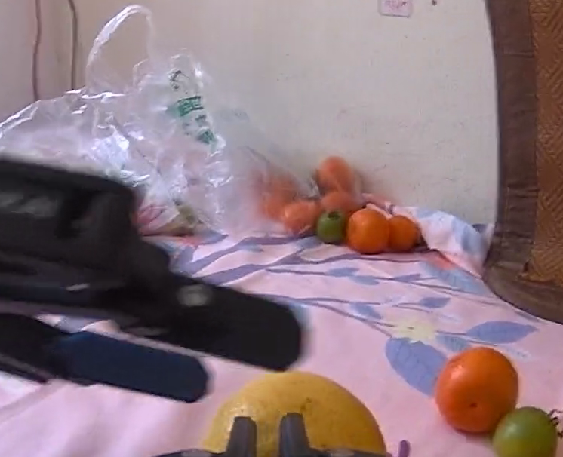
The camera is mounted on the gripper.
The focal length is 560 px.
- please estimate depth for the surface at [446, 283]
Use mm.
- The camera is 418 mm from the surface at [446, 283].
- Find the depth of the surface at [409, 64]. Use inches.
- It's 19.6 in away.
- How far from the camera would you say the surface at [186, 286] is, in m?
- Estimated at 0.118 m.
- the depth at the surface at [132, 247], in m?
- Maybe 0.108 m.
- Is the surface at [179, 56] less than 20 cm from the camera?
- no
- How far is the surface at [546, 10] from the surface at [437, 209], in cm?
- 21.4 cm
